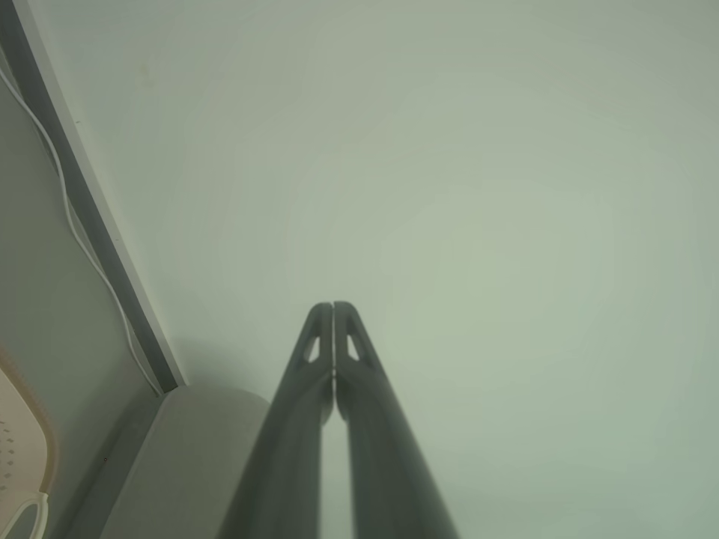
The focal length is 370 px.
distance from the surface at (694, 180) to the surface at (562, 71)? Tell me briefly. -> Around 12.7 in, point to point.
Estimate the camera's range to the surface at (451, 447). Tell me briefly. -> It's roughly 39.8 in from the lens.
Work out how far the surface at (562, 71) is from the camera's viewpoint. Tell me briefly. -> It's 21.9 in away.
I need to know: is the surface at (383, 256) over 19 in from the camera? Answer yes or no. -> yes
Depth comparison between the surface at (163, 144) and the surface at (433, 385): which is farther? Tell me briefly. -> Looks like the surface at (433, 385).
